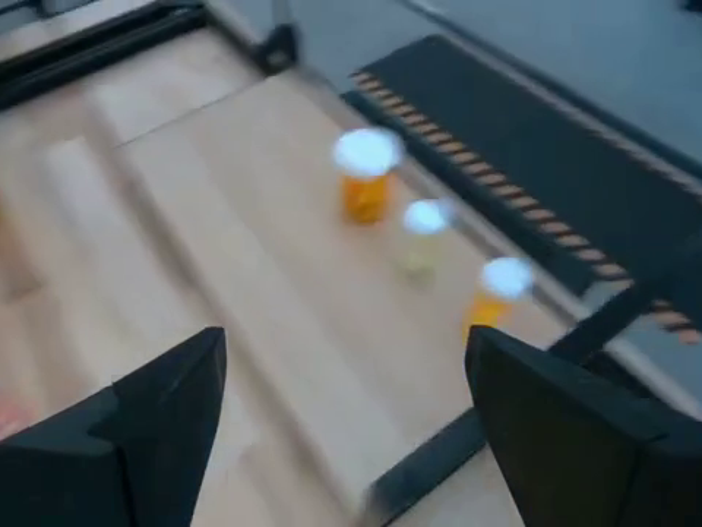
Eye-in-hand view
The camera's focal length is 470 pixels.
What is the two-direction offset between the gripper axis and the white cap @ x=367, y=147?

37 mm right; 15 mm up

